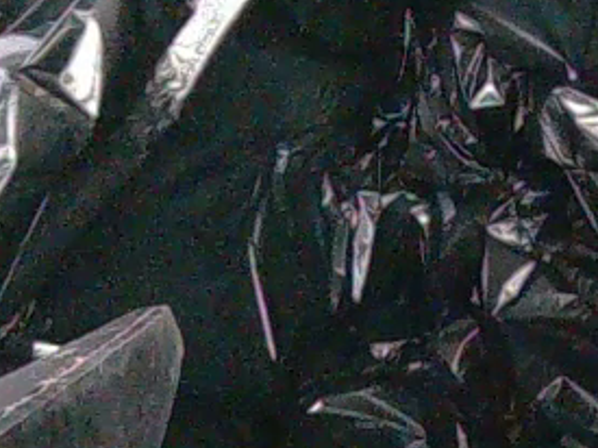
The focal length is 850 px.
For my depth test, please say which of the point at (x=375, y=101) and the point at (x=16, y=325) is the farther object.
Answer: the point at (x=375, y=101)
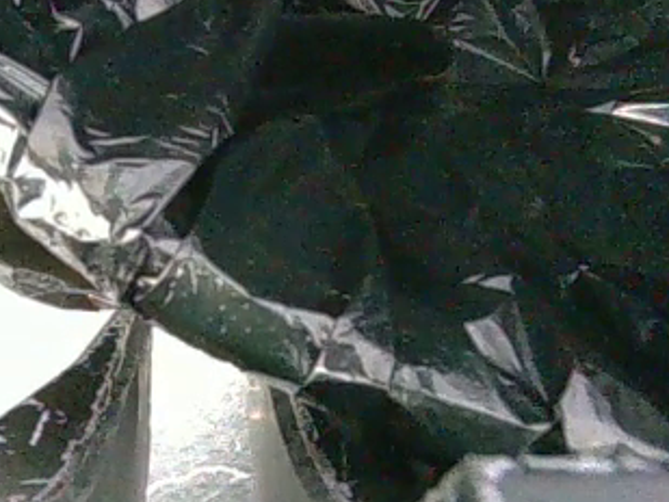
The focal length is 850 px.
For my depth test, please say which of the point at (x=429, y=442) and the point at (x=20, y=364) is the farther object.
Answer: the point at (x=20, y=364)
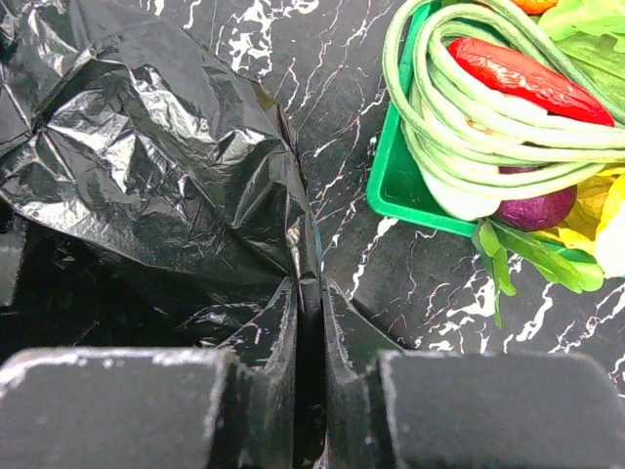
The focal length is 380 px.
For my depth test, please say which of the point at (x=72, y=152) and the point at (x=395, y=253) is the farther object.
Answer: the point at (x=395, y=253)
